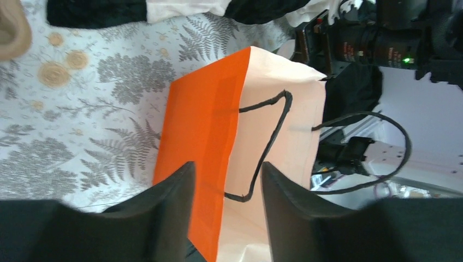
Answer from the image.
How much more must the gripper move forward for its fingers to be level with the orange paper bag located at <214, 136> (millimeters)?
~72 mm
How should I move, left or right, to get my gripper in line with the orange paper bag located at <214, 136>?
Left
